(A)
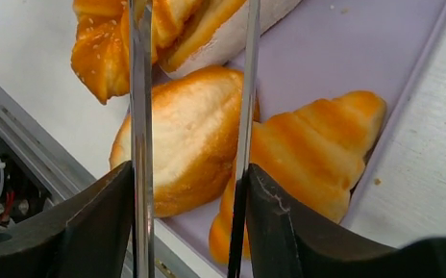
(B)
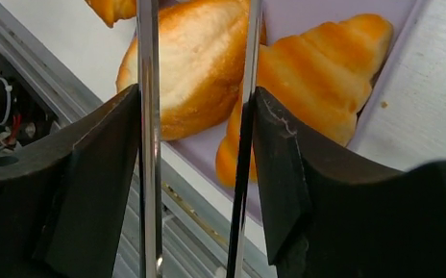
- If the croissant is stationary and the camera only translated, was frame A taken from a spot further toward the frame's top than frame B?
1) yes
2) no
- 1)
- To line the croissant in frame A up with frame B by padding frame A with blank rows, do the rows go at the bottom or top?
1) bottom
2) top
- 1)
